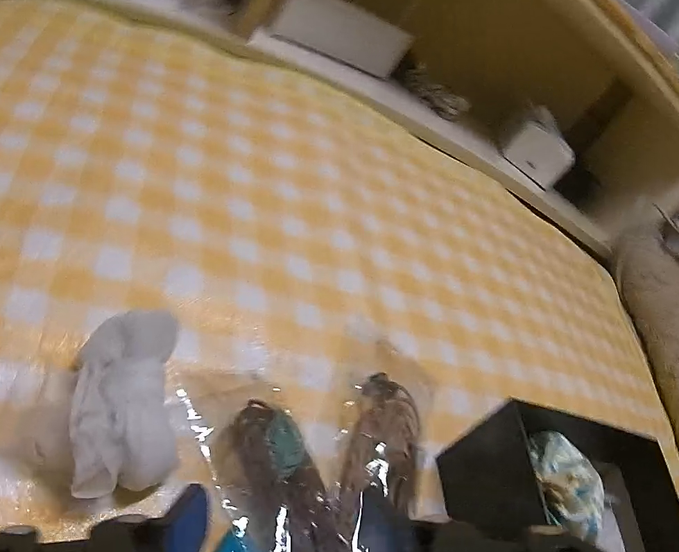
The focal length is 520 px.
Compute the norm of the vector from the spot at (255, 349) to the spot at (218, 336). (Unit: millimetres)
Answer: 21
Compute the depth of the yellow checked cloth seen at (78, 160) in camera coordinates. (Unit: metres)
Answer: 0.280
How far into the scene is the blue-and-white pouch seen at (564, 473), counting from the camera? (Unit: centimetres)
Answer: 25.3
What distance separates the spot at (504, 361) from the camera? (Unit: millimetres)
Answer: 401
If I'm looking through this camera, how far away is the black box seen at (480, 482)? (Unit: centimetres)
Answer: 26.3
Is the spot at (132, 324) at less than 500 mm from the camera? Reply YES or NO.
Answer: YES
